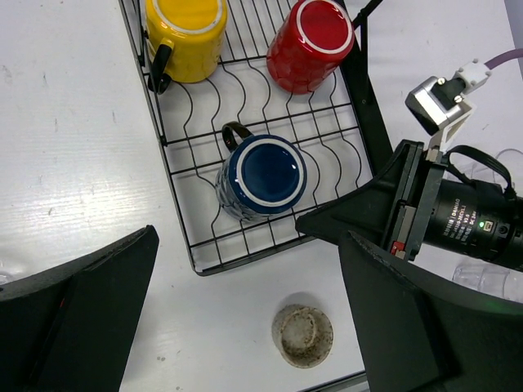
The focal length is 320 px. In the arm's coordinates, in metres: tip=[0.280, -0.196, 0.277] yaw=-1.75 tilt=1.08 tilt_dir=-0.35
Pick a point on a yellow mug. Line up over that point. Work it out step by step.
Yellow mug: at (185, 28)
Where the gripper would land: (192, 245)
Error right in the image ≈ -0.027 m
Error up in the image ≈ 0.213 m
Image right, in the arm's axes = (cos(yaw), sin(yaw)) = (cos(-1.75), sin(-1.75)) = (-0.178, -0.984)
Image up, in the arm's axes = (-sin(yaw), cos(yaw)) = (0.984, -0.178)
Move = error right × image right + error up × image up = -0.027 × (-0.178, -0.984) + 0.213 × (0.984, -0.178) = (0.214, -0.011) m
New position = tip + move = (0.280, -0.196) + (0.214, -0.011) = (0.494, -0.207) m
Length of the move = √(0.214² + (-0.011)²) = 0.214 m
Lined up already (within 0.02 m)? 0.214 ≥ 0.02, so no
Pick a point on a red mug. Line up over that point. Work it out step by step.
Red mug: at (313, 41)
Where the gripper would land: (192, 245)
Error right in the image ≈ 0.112 m
Error up in the image ≈ 0.228 m
Image right, in the arm's axes = (cos(yaw), sin(yaw)) = (cos(-1.75), sin(-1.75)) = (-0.178, -0.984)
Image up, in the arm's axes = (-sin(yaw), cos(yaw)) = (0.984, -0.178)
Move = error right × image right + error up × image up = 0.112 × (-0.178, -0.984) + 0.228 × (0.984, -0.178) = (0.204, -0.151) m
New position = tip + move = (0.280, -0.196) + (0.204, -0.151) = (0.484, -0.347) m
Length of the move = √(0.204² + (-0.151)²) = 0.254 m
Lined up already (within 0.02 m)? 0.254 ≥ 0.02, so no
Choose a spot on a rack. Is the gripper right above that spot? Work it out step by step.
Rack: at (338, 134)
Where the gripper would land: (192, 245)
Error right in the image ≈ 0.204 m
Error up in the image ≈ 0.166 m
Image right, in the arm's axes = (cos(yaw), sin(yaw)) = (cos(-1.75), sin(-1.75)) = (-0.178, -0.984)
Image up, in the arm's axes = (-sin(yaw), cos(yaw)) = (0.984, -0.178)
Move = error right × image right + error up × image up = 0.204 × (-0.178, -0.984) + 0.166 × (0.984, -0.178) = (0.127, -0.230) m
New position = tip + move = (0.280, -0.196) + (0.127, -0.230) = (0.407, -0.426) m
Length of the move = √(0.127² + (-0.230)²) = 0.263 m
Lined up (within 0.02 m)? 0.263 ≥ 0.02, so no
